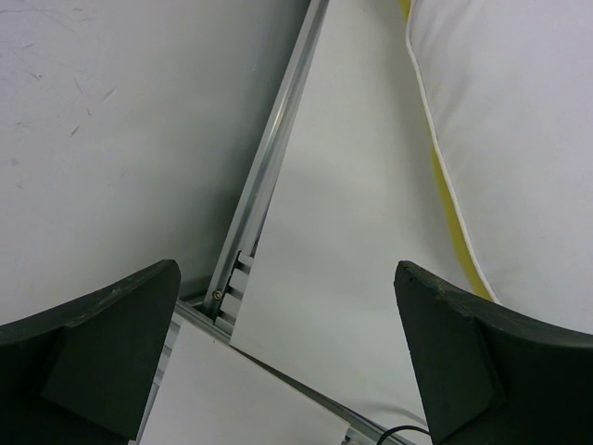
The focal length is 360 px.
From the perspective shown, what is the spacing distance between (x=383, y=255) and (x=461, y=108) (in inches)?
5.38

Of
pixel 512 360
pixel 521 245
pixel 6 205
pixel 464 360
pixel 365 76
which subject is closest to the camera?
pixel 512 360

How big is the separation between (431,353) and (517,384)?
0.145 feet

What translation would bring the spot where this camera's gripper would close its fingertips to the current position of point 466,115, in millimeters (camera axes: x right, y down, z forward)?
(99, -79, 51)

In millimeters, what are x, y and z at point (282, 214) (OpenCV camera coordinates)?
(-16, -12, 338)

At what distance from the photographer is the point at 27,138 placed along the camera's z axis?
0.243m

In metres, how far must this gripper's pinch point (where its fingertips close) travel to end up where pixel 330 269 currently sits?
0.176

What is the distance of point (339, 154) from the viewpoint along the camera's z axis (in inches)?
12.39

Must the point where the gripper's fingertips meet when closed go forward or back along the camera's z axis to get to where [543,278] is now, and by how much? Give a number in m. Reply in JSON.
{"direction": "forward", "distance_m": 0.038}

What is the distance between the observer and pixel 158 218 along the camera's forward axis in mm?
381

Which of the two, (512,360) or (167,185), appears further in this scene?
(167,185)

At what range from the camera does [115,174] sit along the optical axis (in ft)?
1.031

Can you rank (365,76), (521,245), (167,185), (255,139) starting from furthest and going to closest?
(255,139) → (167,185) → (365,76) → (521,245)

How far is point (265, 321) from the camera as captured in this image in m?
0.349

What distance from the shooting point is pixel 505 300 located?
19.9cm

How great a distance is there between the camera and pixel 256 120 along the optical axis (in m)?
0.450

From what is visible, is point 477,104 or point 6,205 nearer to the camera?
point 477,104

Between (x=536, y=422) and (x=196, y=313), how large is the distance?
0.380 meters

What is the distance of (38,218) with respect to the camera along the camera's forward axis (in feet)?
0.891

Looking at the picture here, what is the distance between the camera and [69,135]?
26.6 centimetres

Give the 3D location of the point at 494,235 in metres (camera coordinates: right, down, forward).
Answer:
(0.107, 0.004, 0.197)

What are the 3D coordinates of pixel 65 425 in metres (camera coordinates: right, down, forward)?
(-0.052, 0.044, 0.080)

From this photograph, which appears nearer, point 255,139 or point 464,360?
point 464,360

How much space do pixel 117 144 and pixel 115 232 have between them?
8.6cm

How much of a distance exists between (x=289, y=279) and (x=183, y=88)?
8.03 inches

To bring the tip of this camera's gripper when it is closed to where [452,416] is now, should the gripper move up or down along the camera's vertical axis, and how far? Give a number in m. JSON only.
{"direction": "down", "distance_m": 0.033}

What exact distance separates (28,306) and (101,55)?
20.8cm
